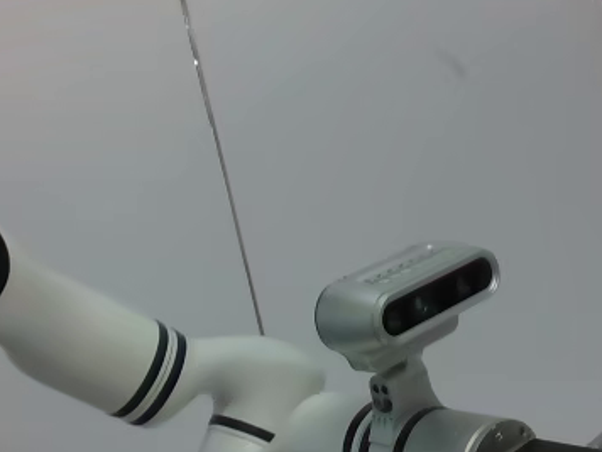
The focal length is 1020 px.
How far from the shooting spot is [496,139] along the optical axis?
3.145 ft

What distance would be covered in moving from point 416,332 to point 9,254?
0.715ft

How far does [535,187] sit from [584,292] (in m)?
0.111

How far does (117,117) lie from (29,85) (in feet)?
0.253

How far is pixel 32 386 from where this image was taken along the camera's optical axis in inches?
34.92

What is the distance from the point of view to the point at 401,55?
946mm

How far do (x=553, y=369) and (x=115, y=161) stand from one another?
44.8cm

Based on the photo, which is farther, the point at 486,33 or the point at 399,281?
the point at 486,33

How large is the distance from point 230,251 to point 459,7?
0.308 metres

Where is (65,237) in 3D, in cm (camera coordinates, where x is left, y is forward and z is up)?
(20.4, 89.4, -1.1)

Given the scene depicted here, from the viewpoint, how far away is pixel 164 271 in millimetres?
907

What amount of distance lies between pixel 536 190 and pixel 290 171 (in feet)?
0.773

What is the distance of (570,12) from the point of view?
972 mm

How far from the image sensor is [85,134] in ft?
2.956

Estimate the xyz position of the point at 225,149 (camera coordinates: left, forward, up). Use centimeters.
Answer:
(6.7, 91.9, 6.8)

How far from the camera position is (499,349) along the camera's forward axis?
95.3 cm

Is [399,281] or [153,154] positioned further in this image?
[153,154]

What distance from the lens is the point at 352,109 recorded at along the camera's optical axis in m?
0.938

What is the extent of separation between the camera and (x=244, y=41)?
36.39 inches

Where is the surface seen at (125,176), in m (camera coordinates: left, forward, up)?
(0.153, 0.905, 0.042)

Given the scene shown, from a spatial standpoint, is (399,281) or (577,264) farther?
(577,264)
